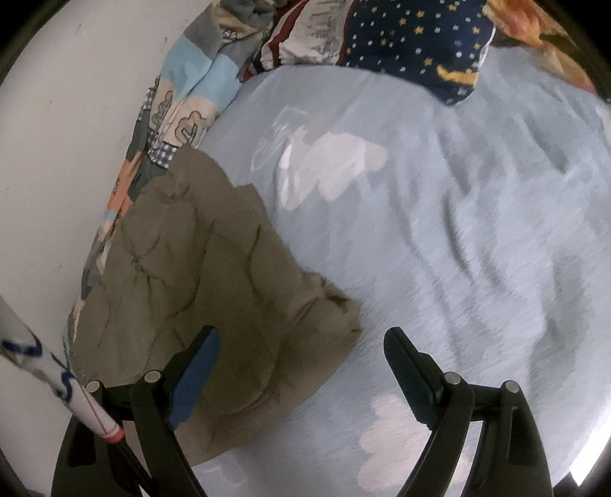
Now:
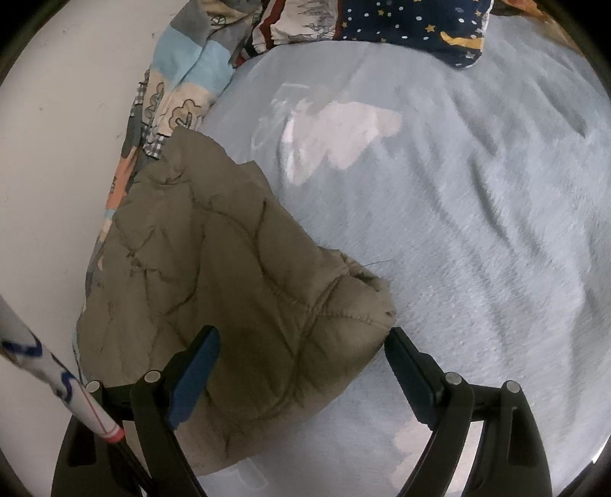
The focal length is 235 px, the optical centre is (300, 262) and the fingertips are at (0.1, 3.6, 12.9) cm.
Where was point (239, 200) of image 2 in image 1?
[236, 224]
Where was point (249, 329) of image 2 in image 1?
[238, 336]
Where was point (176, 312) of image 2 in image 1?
[175, 317]
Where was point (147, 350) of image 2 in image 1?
[146, 351]
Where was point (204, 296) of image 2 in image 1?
[201, 305]
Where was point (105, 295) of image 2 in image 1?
[106, 296]
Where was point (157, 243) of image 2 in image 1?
[160, 253]
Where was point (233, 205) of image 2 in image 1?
[231, 228]
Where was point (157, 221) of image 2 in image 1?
[161, 232]
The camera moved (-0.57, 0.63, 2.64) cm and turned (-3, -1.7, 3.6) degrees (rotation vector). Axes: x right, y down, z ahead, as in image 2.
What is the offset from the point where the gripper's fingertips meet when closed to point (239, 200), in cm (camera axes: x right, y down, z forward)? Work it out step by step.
Same point in image 1: (236, 224)
Lens distortion: too large to triangulate
Depth ≈ 14.1 cm
Right of the camera ≈ -3.9 cm
Down from the camera ≈ -4.0 cm
From the fingertips = (right, down, depth) − fingertips = (-3.9, -4.0, 14.1) − (0.1, 3.6, 12.9) = (-4.0, -7.6, 1.2) cm
If I closed now, would that point be between the fingertips? no
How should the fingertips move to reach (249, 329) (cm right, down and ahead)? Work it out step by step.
Same point in image 1: (238, 336)
Lens distortion: small
Without the rotation = (238, 336) rotated by (3, 1.7, -3.6) degrees = (251, 326)
Disparity in y = 326 − 329 = -3 px, too small to triangulate
Depth ≈ 12.2 cm
Right of the camera ≈ -2.8 cm
Down from the camera ≈ 3.6 cm
From the fingertips = (right, down, depth) − fingertips = (-2.8, 3.6, 12.2) − (0.1, 3.6, 12.9) = (-2.9, 0.0, -0.7) cm
If I closed now, would that point be between the fingertips? maybe
